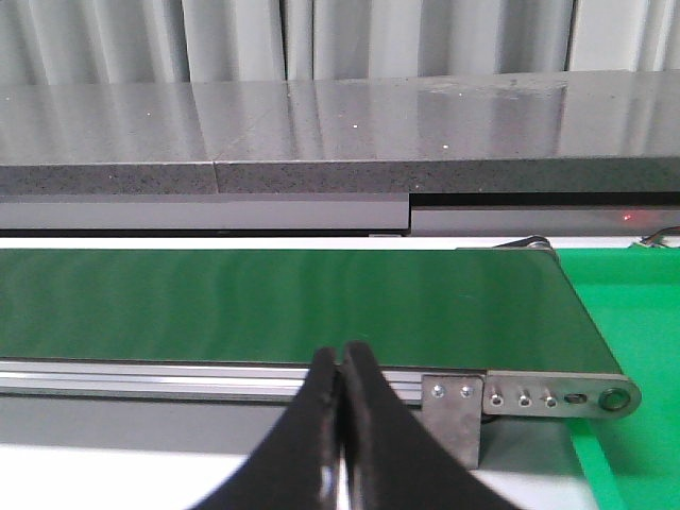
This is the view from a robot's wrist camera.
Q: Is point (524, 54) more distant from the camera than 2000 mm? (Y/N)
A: N
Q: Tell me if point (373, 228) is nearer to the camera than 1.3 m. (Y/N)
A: Y
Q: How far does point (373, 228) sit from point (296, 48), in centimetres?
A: I get 66.3 cm.
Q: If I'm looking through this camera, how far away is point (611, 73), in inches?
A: 41.2 in from the camera.
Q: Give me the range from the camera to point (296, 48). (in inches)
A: Looks like 44.8 in.
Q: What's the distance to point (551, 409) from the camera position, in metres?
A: Point (551, 409) sits about 0.289 m away.
